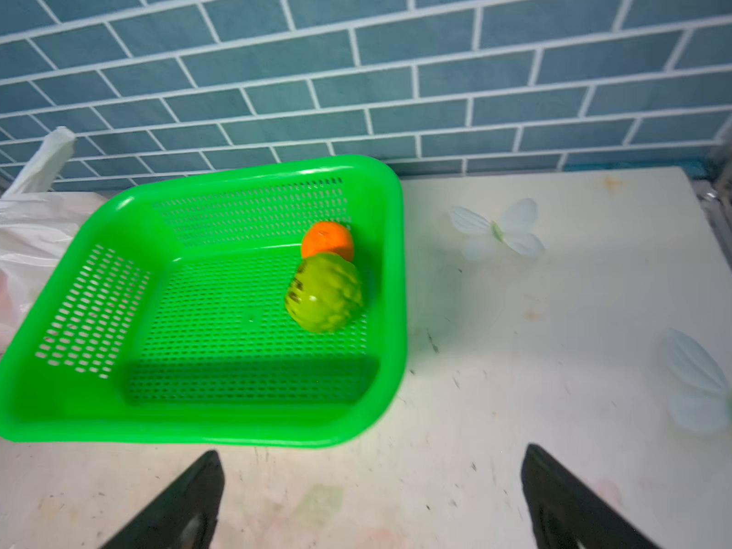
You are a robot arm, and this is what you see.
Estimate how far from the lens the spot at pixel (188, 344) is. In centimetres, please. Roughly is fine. Around 38 cm.
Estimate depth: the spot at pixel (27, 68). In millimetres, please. Estimated at 425 mm.
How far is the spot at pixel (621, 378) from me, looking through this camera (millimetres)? Around 269 mm.
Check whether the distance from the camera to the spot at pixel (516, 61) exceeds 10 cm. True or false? True
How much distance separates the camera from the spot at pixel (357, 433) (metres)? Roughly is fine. 0.20 m or so.
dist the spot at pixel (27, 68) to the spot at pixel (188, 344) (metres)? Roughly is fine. Close to 0.42 m.
